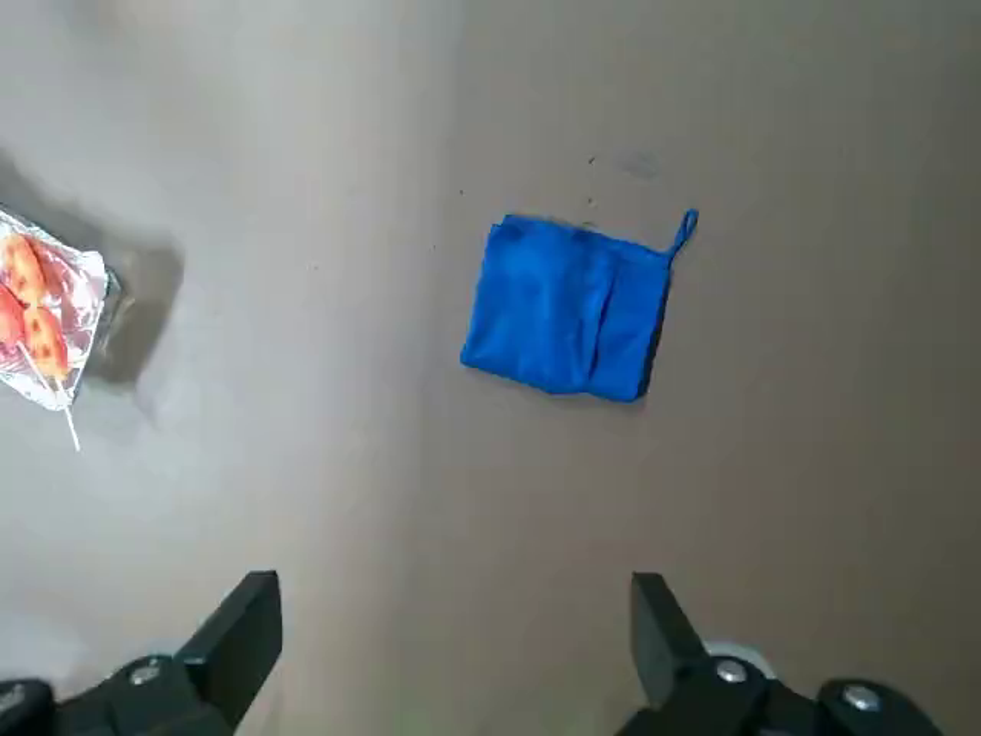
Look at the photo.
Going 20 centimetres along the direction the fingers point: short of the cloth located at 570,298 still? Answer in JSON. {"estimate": true}
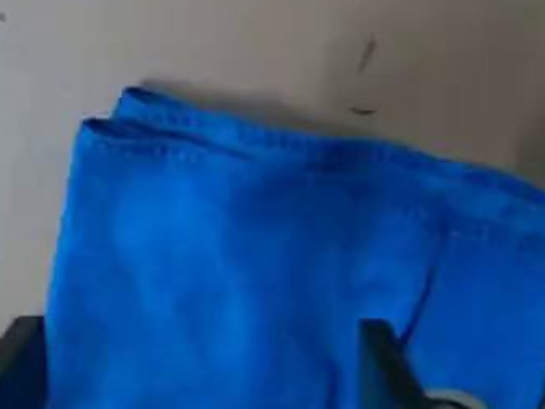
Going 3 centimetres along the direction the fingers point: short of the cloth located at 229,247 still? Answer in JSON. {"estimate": true}
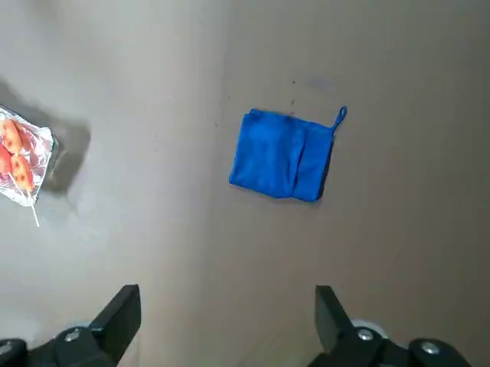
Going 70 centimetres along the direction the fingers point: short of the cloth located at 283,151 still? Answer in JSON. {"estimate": false}
